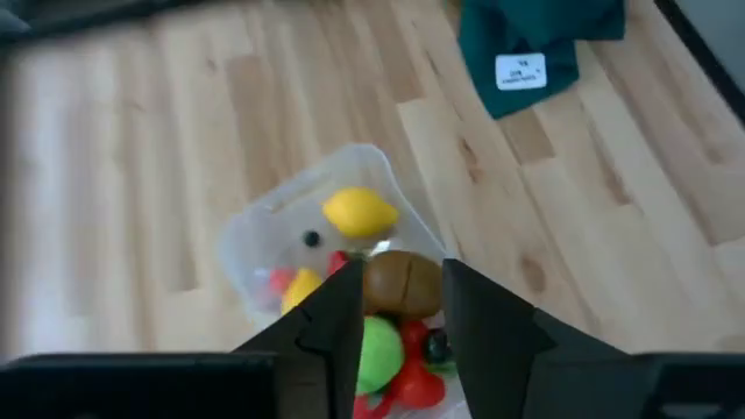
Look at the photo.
1. how wide the lemon at [363, 215] is? Measure in centimetres. Answer in JSON.
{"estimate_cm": 4.7}
2. how far away is the lemon at [363, 215] from the brown fruit at [402, 279]
Measure in centimetres. Answer in JSON.
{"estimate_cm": 6.3}
